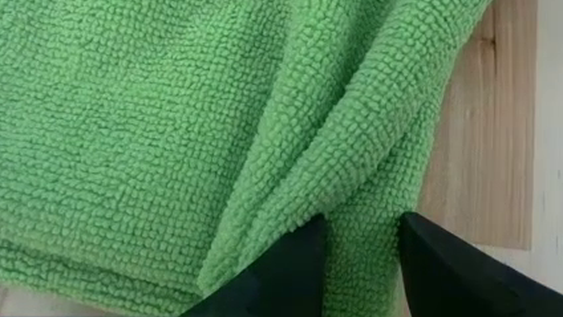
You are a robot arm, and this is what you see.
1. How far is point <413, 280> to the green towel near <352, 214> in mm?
27 millimeters
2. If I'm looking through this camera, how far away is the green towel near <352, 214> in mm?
113 millimeters
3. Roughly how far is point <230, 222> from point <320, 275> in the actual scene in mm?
32 millimeters
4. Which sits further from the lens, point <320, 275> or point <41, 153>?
point <41, 153>
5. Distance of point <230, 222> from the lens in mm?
114 millimeters
